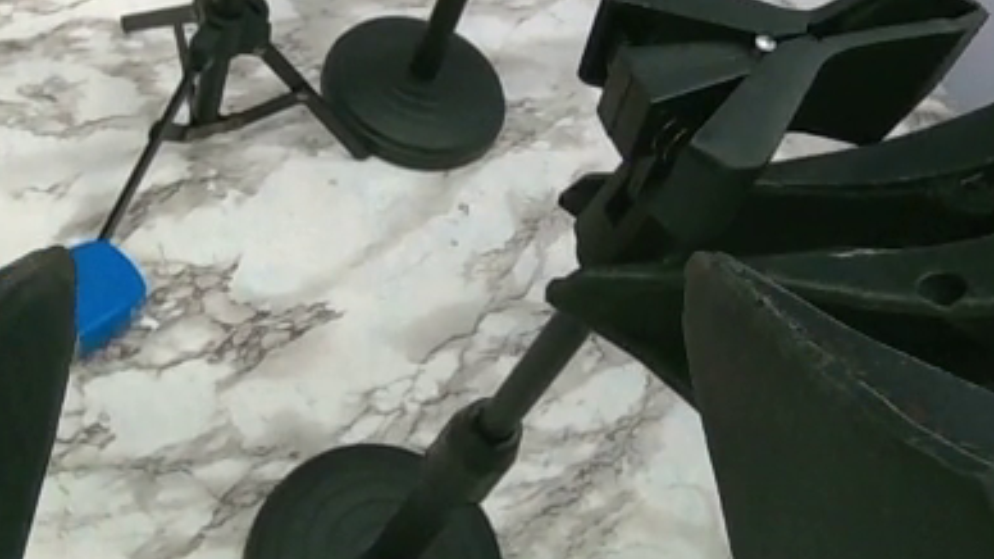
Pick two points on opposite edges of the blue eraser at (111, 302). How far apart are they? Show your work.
Real span ≈ 4.3 cm
Edge pixels: (106, 243), (114, 337)
Apparent span = √((114 - 106)² + (337 - 243)²) = 94 px
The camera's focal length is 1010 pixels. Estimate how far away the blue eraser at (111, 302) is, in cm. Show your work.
Depth = focal length · real span / apparent span = 1010 · 4.3 / 94 = 46.2 cm
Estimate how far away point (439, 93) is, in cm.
59.1
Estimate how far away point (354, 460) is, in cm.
43.3
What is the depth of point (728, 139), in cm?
17.2
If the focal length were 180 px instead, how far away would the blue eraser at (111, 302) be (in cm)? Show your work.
Depth = focal length · real span / apparent span = 180 · 4.3 / 94 = 8.2 cm
